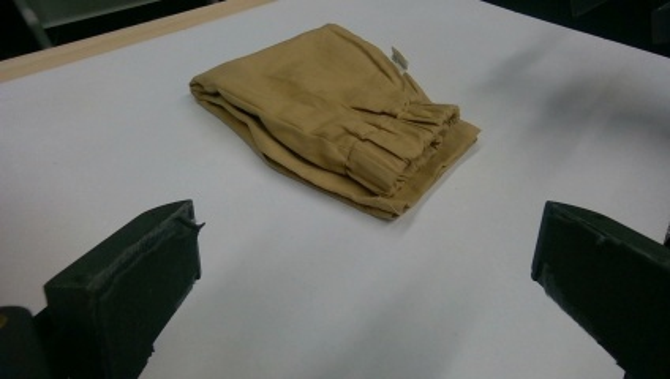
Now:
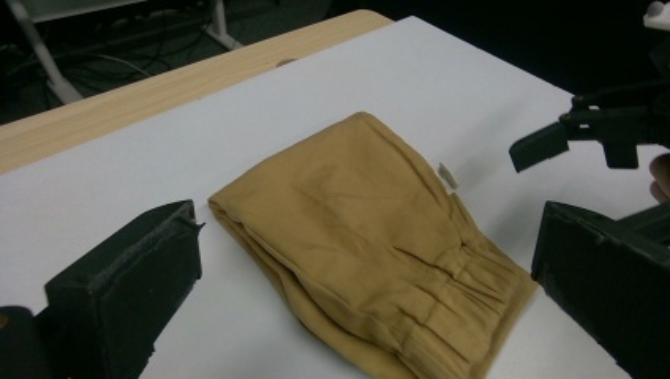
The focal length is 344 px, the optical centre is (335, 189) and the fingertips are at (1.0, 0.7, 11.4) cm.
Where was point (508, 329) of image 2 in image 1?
[449, 163]
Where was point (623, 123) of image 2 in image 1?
out of view
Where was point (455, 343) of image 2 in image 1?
[392, 147]
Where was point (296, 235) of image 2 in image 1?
[262, 95]
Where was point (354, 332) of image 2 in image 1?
[311, 159]
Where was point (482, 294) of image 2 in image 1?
[420, 122]
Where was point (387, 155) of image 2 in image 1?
[347, 50]
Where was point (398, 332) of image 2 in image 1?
[345, 148]
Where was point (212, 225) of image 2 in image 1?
[193, 106]
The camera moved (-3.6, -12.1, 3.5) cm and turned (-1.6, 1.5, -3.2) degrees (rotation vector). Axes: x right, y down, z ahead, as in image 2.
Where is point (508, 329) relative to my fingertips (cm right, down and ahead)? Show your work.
Match in image 1: (449, 163)
Lens distortion: small
Without the rotation = (449, 163) rotated by (1.6, -1.5, 3.2) degrees = (441, 160)
Parallax in y = 160 - 329 = -169 px
Pixels from centre = 160 - 189 = -29 px
Depth = (focal length · move down - pixels from centre · move ahead) / parallax = (344 · (-12.1) - (-29) · 3.5) / (-169) = (-4162.4 - (-101.5)) / (-169) = -4060.9 / (-169) = 24.0 cm
Right of the camera = (x - centre x) · depth / focal length = (508 - 335) · 24.0 / 344 = 12.1 cm
Down from the camera = (y - centre y) · depth / focal length = (329 - 189) · 24.0 / 344 = 9.8 cm
Offset = (right, down, depth) - fingertips = (12.1, 9.8, 24.0) - (1.0, 0.7, 11.4) = (11.1, 9.1, 12.6) cm
Would closing now pinch that exact spot? no
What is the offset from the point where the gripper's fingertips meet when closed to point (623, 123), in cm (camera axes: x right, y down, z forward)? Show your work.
Match in image 1: out of view, so can't triangulate
Depth by eye ≈ 22.1 cm
Right of the camera ≈ 18.7 cm
Down from the camera ≈ -4.3 cm
Offset = (right, down, depth) - fingertips = (18.7, -4.3, 22.1) - (1.0, 0.7, 11.4) = (17.7, -5.0, 10.7) cm
Would closing now pinch that exact spot? no
